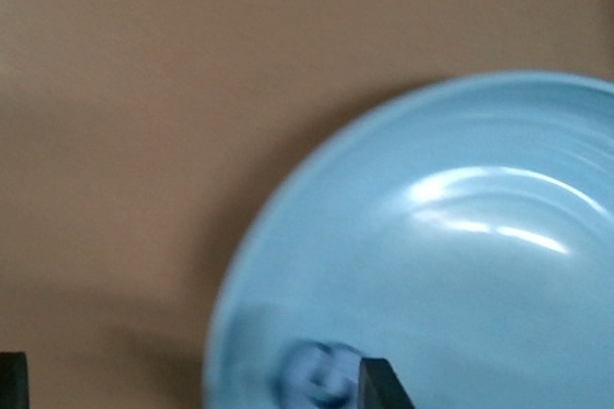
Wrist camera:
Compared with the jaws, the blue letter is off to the right.
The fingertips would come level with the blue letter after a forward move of 0.028m.
